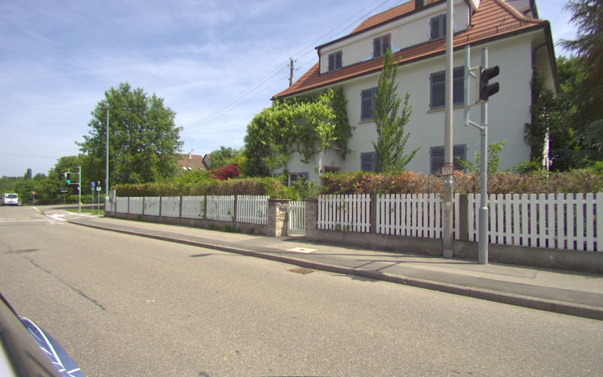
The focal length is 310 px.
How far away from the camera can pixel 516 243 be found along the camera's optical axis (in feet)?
20.5

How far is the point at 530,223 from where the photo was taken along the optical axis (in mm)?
6048

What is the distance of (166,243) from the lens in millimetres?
10834

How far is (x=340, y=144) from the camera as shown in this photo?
15.7 meters

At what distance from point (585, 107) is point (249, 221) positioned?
1356 cm

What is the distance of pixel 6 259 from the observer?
25.0 feet

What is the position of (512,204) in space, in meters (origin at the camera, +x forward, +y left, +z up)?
(6.24, -4.29, -0.32)

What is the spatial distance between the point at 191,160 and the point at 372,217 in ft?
248

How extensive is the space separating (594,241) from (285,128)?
15134 mm

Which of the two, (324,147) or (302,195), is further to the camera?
(324,147)

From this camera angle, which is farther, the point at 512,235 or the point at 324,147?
the point at 324,147

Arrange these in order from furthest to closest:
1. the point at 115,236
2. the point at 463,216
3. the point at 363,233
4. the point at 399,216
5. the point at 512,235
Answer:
the point at 115,236, the point at 363,233, the point at 399,216, the point at 463,216, the point at 512,235

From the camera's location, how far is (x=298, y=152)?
15.3 metres

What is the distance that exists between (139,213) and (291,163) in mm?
9858

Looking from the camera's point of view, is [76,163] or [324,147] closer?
[324,147]

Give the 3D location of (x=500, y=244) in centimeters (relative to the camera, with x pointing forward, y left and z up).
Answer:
(636, -414, -112)

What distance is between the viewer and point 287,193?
40.2ft

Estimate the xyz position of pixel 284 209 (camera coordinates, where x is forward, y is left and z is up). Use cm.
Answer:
(1089, 42, -74)

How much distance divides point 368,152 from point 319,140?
2.63 meters

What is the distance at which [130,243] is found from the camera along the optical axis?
1093cm

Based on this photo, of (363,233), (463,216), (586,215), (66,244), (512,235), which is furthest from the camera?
(66,244)

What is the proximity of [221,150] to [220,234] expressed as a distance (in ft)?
182

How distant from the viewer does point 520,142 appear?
1106 centimetres
